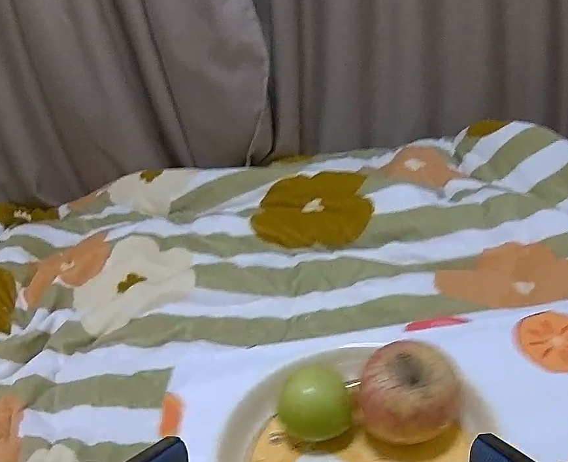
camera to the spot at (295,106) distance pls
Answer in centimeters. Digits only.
131

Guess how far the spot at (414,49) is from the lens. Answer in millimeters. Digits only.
1292

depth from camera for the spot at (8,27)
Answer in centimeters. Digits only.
119

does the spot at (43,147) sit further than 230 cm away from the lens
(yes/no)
No.

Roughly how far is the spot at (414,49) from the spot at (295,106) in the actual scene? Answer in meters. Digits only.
0.38

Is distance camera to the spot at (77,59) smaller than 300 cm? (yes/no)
Yes.

